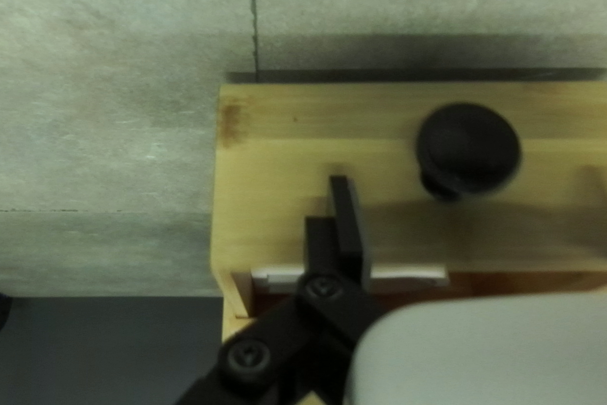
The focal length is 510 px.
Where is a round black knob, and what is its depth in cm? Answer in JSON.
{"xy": [469, 150], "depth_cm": 16.0}
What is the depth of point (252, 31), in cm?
17.6
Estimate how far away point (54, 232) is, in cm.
38.6
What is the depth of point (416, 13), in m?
0.17
